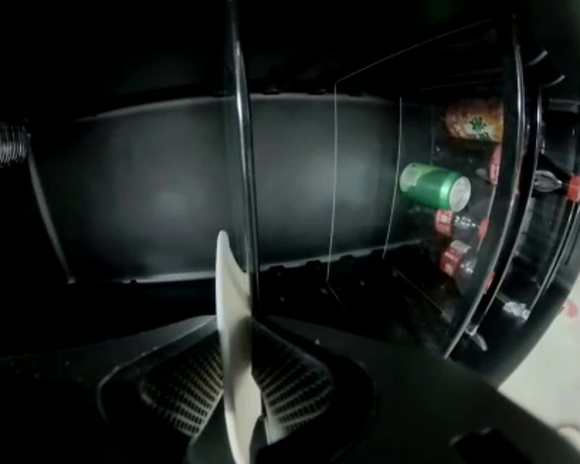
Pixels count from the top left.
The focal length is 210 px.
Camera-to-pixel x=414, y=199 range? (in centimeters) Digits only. 38.0
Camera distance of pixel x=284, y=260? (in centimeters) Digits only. 37.9
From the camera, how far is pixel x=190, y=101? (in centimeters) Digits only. 23.4
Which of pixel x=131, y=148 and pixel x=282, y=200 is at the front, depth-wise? pixel x=131, y=148
